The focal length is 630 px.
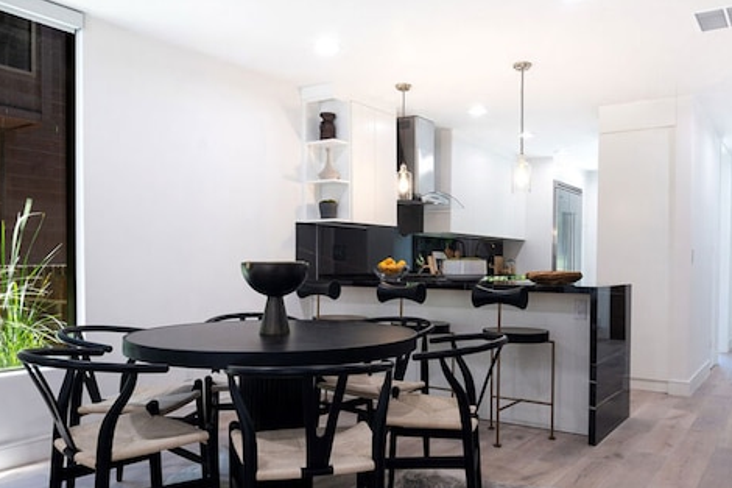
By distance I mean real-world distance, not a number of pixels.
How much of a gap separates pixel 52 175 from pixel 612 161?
13.9 ft

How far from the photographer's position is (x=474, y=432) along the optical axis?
8.30 feet

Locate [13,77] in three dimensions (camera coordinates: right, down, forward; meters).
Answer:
(-1.91, -0.90, 3.66)

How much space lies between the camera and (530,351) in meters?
3.99

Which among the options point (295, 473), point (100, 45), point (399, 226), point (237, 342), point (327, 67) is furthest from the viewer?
point (399, 226)

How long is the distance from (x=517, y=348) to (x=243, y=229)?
2159 mm

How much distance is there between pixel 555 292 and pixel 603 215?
6.37 feet

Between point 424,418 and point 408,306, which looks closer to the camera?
point 424,418

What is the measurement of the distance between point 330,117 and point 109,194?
1919 mm

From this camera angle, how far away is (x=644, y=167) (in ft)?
17.1

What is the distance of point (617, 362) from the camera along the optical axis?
3966mm

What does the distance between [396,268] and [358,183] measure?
106cm

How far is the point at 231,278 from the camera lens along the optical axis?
15.3ft

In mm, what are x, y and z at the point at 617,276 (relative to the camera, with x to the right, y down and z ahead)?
(2170, 281, 5310)

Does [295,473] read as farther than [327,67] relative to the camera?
No

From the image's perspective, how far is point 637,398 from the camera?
190 inches

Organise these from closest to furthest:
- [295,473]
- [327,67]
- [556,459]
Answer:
[295,473] < [556,459] < [327,67]

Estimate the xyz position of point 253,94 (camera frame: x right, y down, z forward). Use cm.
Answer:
(-83, -111, 488)

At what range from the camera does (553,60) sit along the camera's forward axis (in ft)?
14.1

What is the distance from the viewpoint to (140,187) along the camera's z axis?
410 cm

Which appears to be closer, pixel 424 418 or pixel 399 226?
pixel 424 418

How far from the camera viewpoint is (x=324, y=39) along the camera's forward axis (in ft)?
13.6

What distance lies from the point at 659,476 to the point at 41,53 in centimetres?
404
